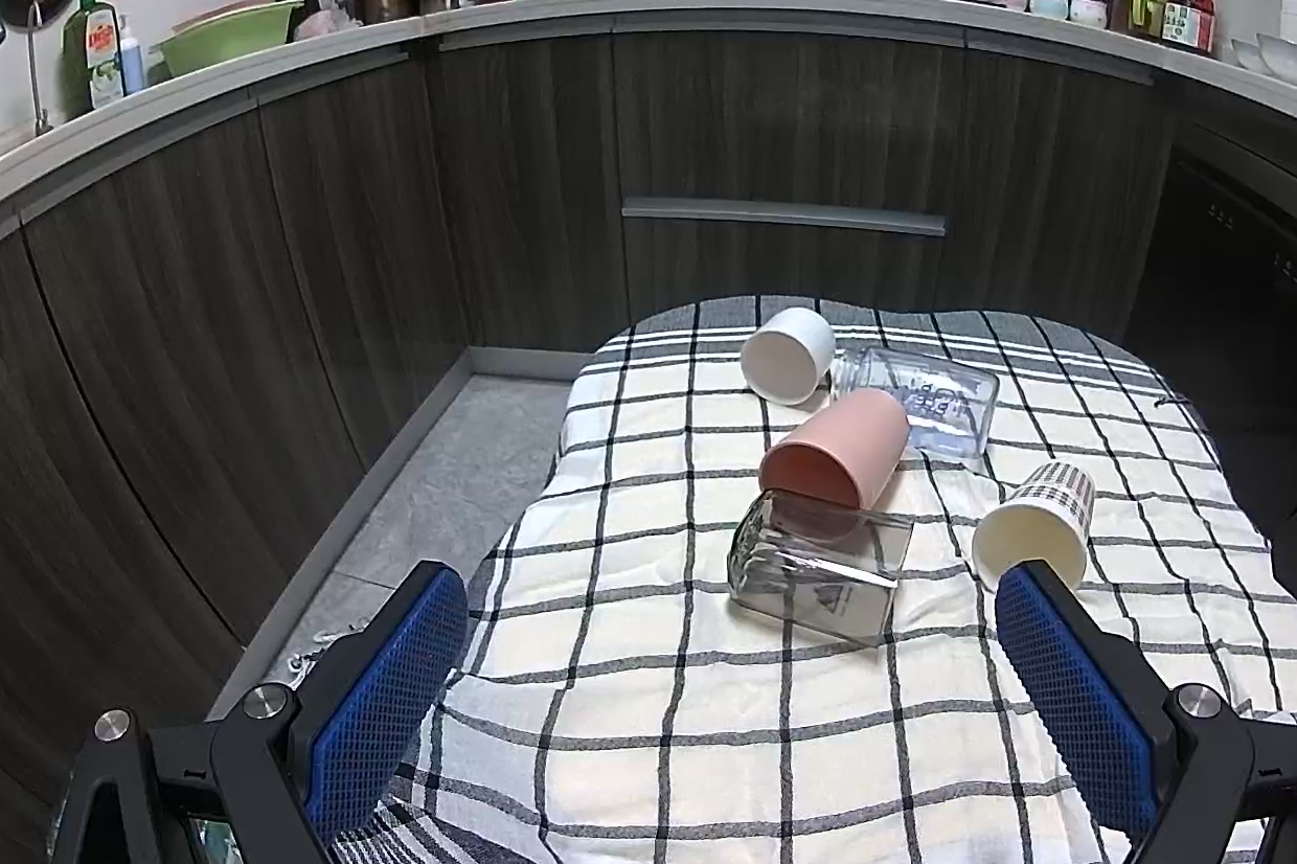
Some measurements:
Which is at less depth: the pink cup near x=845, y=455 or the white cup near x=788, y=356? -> That's the pink cup.
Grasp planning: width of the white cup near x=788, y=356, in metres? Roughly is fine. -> 0.08 metres, roughly.
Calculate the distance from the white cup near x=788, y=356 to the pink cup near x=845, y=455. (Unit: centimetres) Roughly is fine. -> About 15 centimetres, straight-line.
